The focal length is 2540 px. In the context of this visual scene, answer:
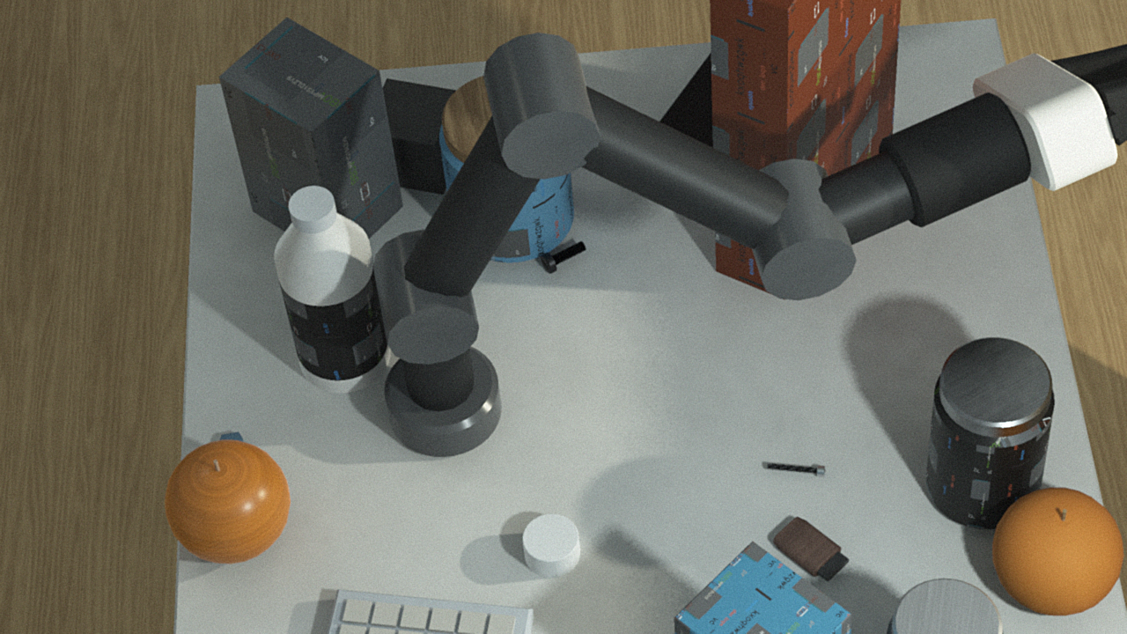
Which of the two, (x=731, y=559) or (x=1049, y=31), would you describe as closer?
(x=731, y=559)

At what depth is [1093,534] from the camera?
158.3 centimetres

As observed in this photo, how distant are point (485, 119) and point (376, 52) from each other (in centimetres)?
115.4

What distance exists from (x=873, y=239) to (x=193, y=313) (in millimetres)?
492

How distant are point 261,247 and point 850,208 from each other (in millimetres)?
498

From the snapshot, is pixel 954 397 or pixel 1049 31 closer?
pixel 954 397

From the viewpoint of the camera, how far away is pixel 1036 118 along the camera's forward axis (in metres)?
1.53

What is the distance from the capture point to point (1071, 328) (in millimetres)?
2603

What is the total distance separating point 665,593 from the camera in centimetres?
166.0

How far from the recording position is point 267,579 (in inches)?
66.34

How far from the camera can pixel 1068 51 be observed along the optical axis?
9.289ft

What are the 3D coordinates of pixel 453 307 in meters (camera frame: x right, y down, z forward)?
(-0.070, -0.006, 1.614)

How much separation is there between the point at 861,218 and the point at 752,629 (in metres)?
0.26

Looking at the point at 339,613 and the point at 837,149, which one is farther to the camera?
the point at 837,149

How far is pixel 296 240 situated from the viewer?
1.67 metres

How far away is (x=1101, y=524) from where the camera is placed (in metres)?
1.59

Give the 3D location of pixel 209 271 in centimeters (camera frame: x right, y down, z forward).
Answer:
(-25.7, -3.3, 184.6)

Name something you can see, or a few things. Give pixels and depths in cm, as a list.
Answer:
- bottle (331, 295): 168.5 cm
- jar (989, 430): 158.2 cm
